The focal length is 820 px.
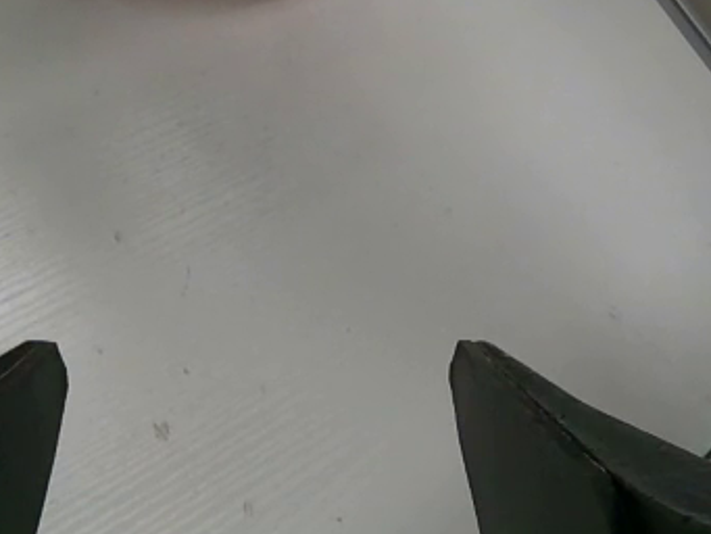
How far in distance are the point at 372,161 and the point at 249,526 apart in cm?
19.1

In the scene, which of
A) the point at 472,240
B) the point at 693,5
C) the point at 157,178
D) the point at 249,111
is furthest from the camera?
the point at 693,5

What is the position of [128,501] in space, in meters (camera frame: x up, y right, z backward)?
(-0.087, -0.085, -0.298)

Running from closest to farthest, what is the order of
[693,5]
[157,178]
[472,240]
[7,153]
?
[7,153] → [157,178] → [472,240] → [693,5]

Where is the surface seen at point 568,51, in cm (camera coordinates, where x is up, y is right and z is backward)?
(13.6, 13.3, -52.5)

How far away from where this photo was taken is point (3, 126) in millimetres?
332

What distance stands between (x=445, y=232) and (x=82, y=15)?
205 mm

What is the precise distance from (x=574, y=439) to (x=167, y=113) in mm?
311

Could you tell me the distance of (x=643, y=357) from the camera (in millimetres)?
447

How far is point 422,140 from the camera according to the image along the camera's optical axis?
43.7 centimetres

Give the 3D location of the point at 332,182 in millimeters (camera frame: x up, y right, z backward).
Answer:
(41, -12, -399)

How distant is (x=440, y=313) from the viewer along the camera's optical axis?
1.306ft

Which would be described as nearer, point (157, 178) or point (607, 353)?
point (157, 178)

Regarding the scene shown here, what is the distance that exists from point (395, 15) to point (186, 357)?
0.244 m

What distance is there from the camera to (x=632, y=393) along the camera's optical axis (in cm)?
43.3

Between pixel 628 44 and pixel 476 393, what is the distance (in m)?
0.483

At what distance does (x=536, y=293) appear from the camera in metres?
0.431

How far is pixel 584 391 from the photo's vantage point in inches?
16.50

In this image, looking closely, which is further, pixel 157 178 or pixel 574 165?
pixel 574 165

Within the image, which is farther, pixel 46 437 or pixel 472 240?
pixel 472 240

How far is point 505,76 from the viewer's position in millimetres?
489

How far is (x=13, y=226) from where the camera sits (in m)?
0.318

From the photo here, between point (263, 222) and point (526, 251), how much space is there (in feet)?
0.487
